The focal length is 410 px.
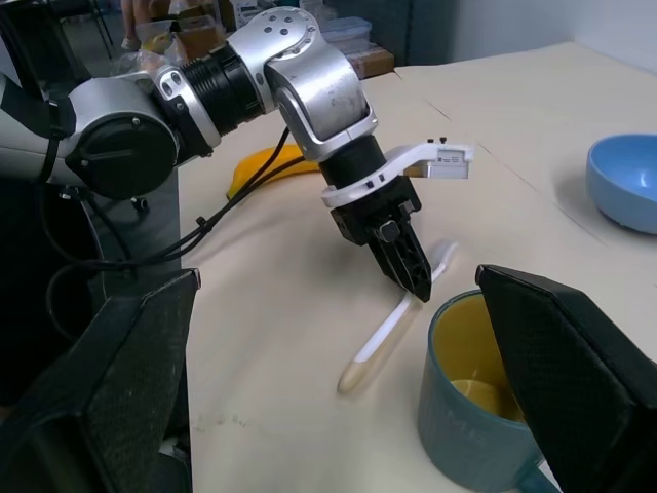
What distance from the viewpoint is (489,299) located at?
0.10 m

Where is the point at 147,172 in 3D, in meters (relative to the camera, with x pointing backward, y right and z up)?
(-0.275, -0.119, 0.050)

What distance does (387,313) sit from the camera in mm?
326

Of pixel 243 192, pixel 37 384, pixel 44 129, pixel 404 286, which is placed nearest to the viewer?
pixel 37 384

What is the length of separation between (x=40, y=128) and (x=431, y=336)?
0.855 ft

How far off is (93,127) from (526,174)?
0.44m

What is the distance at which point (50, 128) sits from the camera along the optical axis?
0.820 feet

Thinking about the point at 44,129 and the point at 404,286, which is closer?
the point at 44,129

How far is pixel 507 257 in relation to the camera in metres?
0.37

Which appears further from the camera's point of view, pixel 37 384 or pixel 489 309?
pixel 489 309

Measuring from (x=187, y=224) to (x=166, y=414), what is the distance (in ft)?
1.22

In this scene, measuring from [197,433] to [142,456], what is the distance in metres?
0.23

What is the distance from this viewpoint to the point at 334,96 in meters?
0.26

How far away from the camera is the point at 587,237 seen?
1.239 feet

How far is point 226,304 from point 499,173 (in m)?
0.34

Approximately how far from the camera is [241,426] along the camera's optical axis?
0.27 meters

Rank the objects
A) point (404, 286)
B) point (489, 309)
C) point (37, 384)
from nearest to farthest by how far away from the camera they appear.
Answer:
point (37, 384)
point (489, 309)
point (404, 286)

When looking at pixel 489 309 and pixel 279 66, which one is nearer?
pixel 489 309

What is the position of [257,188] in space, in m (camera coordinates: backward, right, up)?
(-0.483, -0.077, 0.068)

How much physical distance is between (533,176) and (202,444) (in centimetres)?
43.3

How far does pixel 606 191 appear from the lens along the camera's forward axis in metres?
0.37

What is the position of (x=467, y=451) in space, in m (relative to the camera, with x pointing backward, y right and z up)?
(-0.206, 0.075, -0.106)

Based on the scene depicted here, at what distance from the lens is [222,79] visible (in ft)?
0.90
